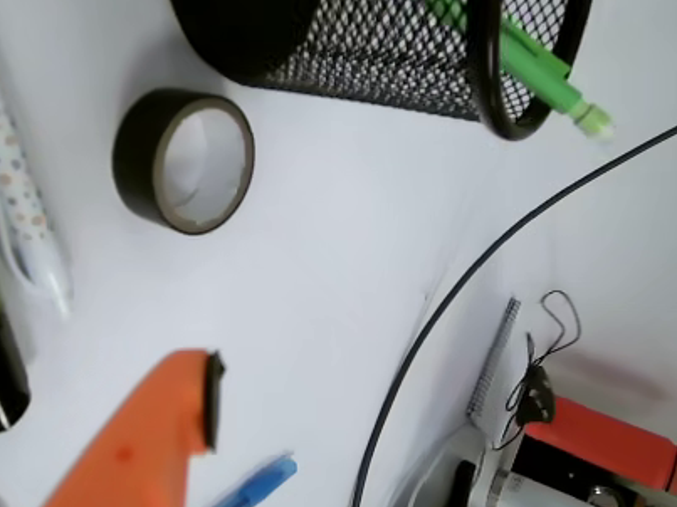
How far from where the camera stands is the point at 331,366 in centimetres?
34.5

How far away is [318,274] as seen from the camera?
297 millimetres

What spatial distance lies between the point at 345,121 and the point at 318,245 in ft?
0.207

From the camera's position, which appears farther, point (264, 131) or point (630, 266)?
point (630, 266)

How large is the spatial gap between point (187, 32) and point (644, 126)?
59.2cm

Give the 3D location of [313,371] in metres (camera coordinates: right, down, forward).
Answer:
(-0.014, 0.067, 0.327)

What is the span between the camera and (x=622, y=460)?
999 mm

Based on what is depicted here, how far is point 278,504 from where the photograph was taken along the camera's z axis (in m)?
0.336

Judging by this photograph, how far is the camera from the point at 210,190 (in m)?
0.202

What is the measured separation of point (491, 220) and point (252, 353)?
1.123ft

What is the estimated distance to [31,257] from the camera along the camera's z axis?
0.148 meters

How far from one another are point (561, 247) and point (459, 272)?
0.386 meters

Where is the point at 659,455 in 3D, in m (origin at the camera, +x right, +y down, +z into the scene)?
(0.507, 0.321, 0.986)

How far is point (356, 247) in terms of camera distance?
0.328 meters

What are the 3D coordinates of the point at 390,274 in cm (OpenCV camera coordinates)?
(3.4, 1.4, 38.0)

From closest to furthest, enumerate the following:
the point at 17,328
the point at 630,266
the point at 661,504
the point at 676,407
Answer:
1. the point at 17,328
2. the point at 630,266
3. the point at 676,407
4. the point at 661,504

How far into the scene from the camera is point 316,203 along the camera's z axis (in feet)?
0.909

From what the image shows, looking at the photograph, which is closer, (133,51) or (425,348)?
(133,51)

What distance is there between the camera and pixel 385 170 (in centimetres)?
33.0

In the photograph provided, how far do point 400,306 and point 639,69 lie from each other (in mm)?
377

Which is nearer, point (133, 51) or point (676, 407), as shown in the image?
point (133, 51)

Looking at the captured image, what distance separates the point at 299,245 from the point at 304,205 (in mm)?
20

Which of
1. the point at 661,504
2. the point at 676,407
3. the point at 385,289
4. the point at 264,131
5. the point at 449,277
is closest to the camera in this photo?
the point at 264,131
